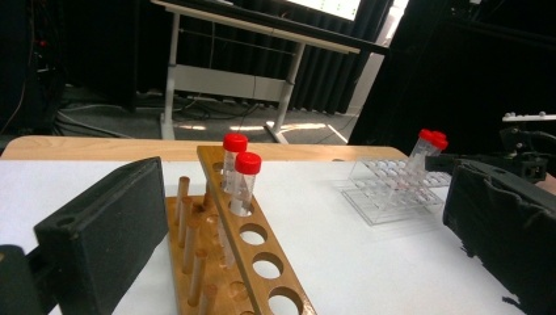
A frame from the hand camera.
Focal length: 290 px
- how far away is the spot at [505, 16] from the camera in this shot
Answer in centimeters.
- about 125.5 cm
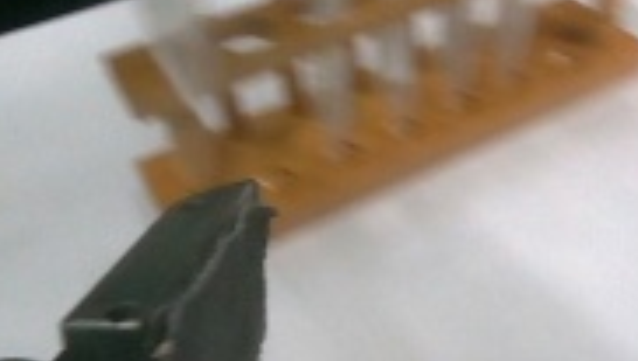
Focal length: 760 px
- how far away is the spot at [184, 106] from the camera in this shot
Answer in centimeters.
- about 26.6 cm
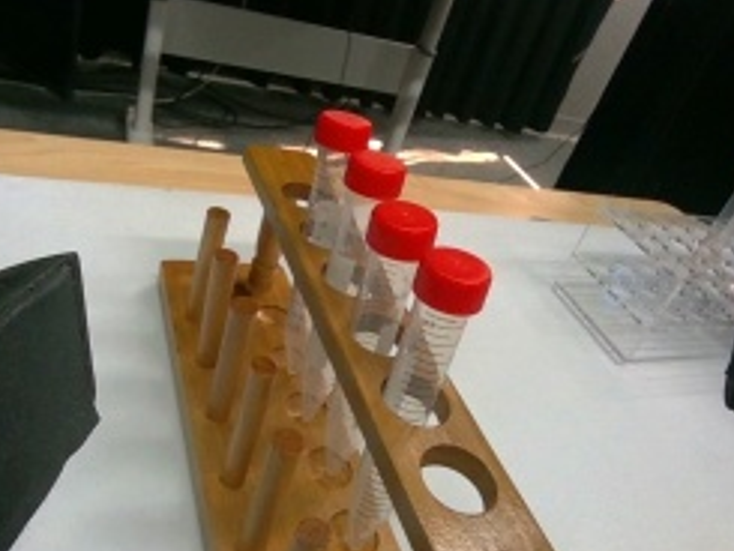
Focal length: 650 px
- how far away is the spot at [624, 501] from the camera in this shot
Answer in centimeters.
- about 32.3 cm
